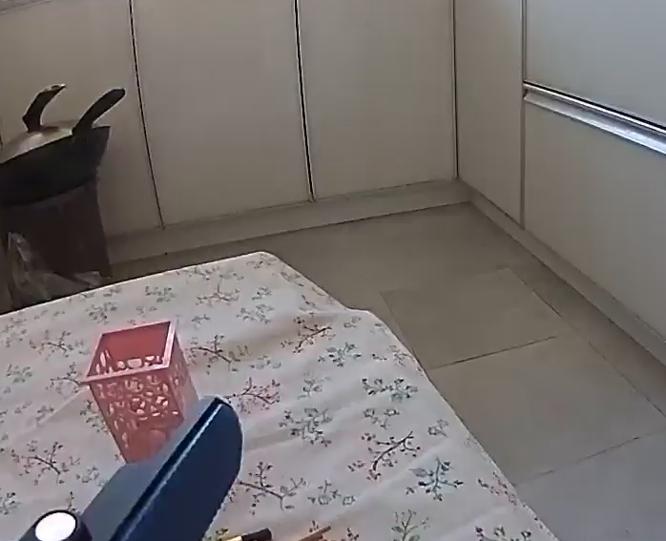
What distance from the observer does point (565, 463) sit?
739 millimetres

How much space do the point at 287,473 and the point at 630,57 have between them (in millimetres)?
727

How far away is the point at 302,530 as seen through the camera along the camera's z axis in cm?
39.9

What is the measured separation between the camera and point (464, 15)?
52.11 inches

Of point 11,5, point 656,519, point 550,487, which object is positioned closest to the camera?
point 656,519

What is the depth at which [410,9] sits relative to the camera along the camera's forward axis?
1357 mm

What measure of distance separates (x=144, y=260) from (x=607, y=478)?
4.033ft

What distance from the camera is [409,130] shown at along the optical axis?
1500 mm

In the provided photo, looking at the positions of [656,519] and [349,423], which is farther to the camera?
[656,519]

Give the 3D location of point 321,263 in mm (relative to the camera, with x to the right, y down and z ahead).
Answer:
(-29, -16, 1404)

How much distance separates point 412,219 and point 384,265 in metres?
0.266

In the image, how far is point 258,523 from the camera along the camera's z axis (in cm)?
41.0

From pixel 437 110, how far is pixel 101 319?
108.0cm

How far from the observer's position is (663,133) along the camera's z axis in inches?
27.88

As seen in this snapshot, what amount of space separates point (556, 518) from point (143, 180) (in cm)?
120.9

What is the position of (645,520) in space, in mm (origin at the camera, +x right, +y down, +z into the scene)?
(373, 325, 616)

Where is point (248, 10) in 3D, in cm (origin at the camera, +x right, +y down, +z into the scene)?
(-22.6, -60.6, 130.0)

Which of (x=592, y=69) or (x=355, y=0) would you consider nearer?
(x=592, y=69)

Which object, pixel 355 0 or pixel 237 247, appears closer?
pixel 355 0

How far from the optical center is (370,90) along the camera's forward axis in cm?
143.8

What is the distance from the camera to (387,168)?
1.543 m

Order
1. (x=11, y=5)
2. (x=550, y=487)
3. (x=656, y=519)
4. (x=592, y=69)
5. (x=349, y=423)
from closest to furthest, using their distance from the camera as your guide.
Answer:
(x=349, y=423) < (x=656, y=519) < (x=550, y=487) < (x=592, y=69) < (x=11, y=5)

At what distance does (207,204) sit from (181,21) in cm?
46.5
